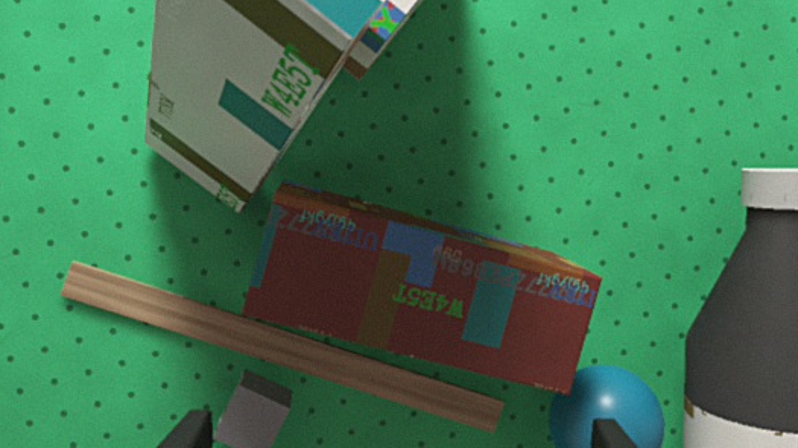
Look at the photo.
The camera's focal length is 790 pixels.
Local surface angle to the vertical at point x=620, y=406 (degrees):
54
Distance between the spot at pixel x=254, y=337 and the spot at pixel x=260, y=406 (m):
0.027
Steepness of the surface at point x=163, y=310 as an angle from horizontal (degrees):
0
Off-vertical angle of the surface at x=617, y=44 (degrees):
90
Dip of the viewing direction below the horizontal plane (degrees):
82
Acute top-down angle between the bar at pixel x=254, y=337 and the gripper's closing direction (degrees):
18
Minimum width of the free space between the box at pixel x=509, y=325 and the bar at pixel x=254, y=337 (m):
0.014
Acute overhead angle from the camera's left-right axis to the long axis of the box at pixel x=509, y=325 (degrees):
16
